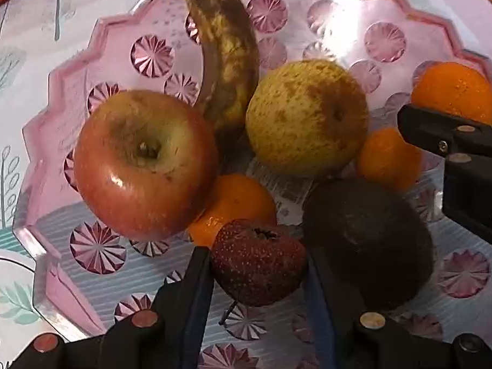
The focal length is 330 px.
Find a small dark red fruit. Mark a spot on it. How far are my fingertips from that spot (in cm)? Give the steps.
Where the fingertips would meet: pixel (252, 260), depth ≈ 13.1 cm
Small dark red fruit: pixel (258, 261), depth ≈ 10.2 cm
Forward = object depth - fingertip depth = 10.2 - 13.1 = -2.9 cm
Right of the fingertips ≈ 0.2 cm
Down from the fingertips ≈ -0.7 cm
Total distance = √(forward² + right² + down²) = √((-2.9)² + 0.2² + (-0.7)²) = 3.0 cm
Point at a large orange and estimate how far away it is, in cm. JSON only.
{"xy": [453, 91], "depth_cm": 12.8}
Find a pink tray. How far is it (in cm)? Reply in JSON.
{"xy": [103, 34], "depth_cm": 17.3}
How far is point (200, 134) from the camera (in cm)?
13.2
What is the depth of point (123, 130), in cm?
11.9
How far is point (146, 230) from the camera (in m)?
0.12
